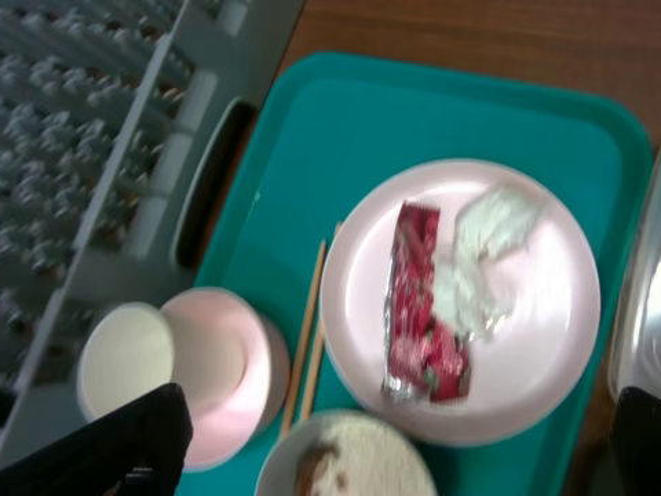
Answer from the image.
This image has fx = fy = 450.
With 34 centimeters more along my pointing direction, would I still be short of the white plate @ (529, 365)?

no

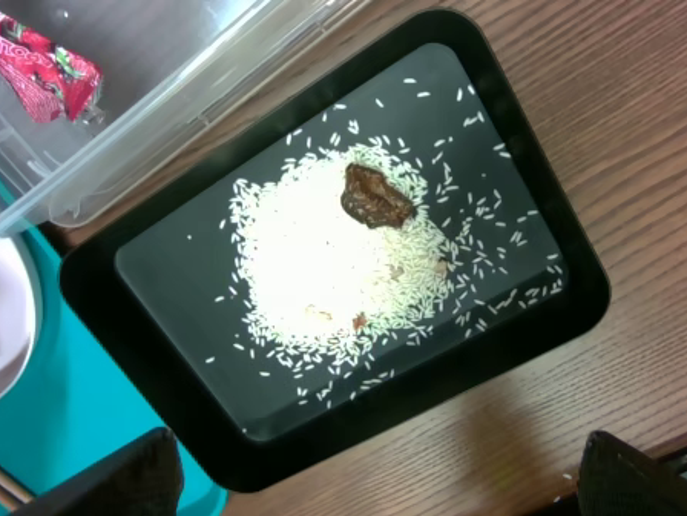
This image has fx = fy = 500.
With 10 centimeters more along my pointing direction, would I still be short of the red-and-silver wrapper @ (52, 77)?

yes

